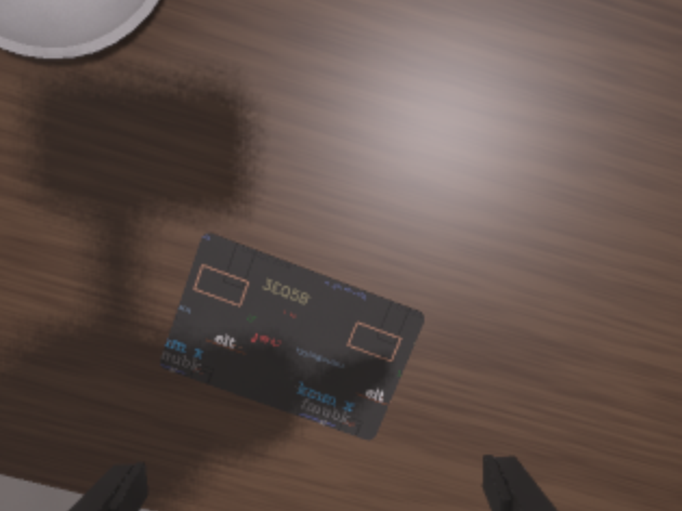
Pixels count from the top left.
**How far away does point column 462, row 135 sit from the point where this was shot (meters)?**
0.266 meters

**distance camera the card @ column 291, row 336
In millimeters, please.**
273 millimeters

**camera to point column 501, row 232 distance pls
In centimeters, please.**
27.1 centimeters

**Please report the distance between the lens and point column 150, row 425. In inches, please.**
10.9 inches

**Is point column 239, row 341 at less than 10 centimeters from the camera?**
No

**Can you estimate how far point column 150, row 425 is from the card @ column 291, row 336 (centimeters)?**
6.4 centimeters

